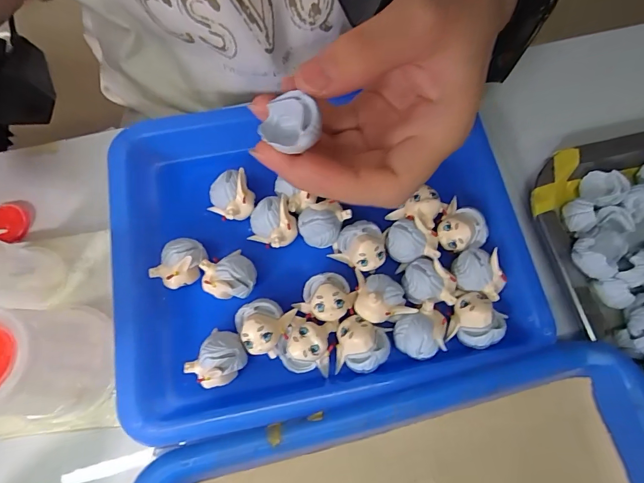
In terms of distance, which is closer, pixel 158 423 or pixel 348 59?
pixel 348 59

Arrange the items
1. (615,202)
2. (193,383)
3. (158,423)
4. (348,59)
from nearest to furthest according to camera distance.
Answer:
1. (348,59)
2. (158,423)
3. (193,383)
4. (615,202)

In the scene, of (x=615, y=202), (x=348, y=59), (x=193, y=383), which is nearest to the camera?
(x=348, y=59)

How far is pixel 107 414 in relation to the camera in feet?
0.663

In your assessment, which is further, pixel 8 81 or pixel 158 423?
pixel 8 81

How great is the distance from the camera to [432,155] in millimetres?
155

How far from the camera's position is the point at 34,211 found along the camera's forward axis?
0.790ft

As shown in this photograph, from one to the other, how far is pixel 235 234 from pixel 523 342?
6.61 inches

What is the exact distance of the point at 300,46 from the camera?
249mm

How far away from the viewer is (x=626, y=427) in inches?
7.72

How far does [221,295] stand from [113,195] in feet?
0.268

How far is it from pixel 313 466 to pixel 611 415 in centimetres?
15.3

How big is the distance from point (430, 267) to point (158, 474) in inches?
6.38

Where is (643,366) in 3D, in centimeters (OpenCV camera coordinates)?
(15.9, 6.2, 19.7)

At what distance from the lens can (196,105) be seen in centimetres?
31.7

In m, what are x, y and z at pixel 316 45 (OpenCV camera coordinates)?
(-0.003, -0.123, 0.250)

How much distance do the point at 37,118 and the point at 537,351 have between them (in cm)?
32.0

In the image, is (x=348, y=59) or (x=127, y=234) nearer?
(x=348, y=59)

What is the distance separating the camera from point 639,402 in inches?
7.54

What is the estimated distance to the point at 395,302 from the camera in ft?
0.672

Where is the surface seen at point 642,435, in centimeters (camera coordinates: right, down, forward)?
(15.4, 9.3, 19.0)

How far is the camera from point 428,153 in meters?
0.156

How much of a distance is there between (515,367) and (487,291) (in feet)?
0.132
